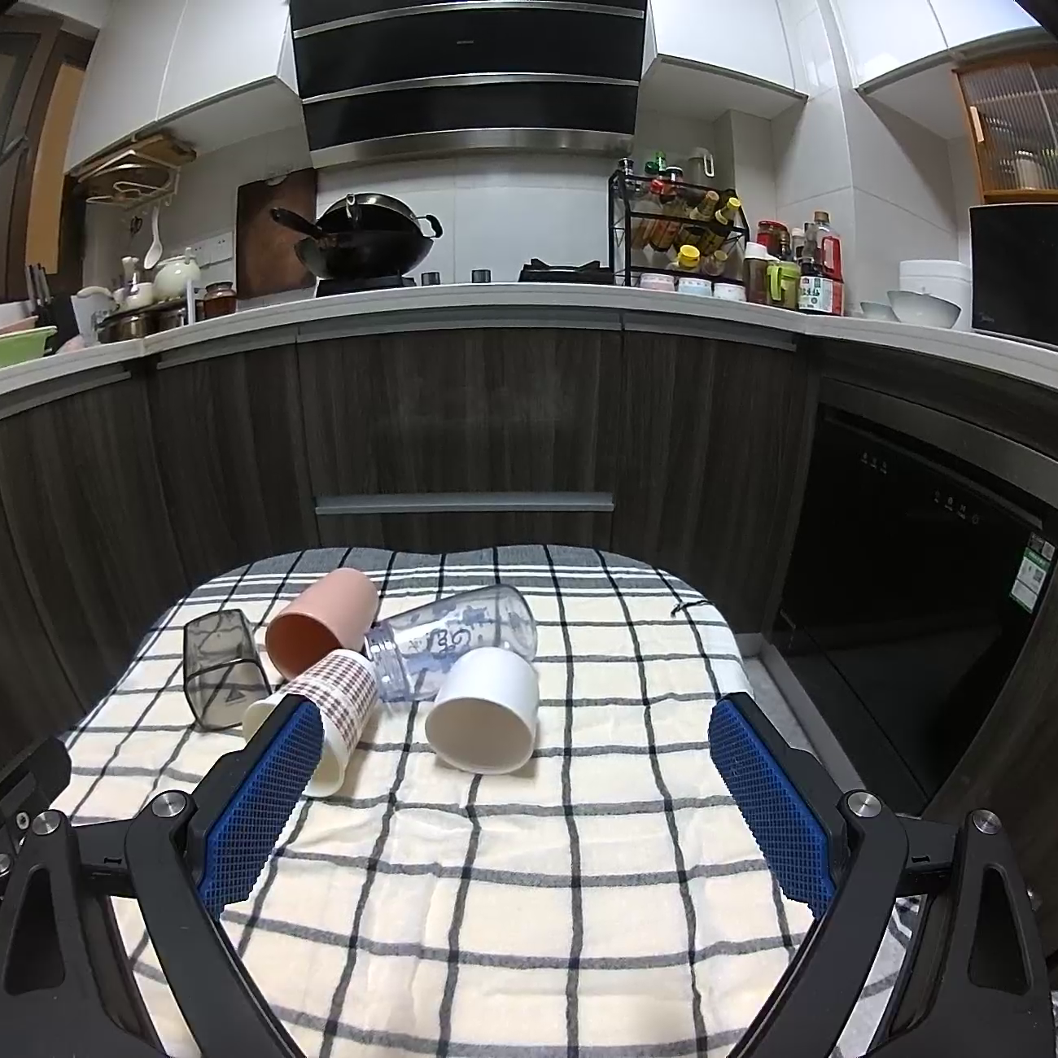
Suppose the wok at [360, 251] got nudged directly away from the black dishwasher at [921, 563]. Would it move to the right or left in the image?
left
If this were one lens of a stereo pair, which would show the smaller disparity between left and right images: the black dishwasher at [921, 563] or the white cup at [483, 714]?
the black dishwasher
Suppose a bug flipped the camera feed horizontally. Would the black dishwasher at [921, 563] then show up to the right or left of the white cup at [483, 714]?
left
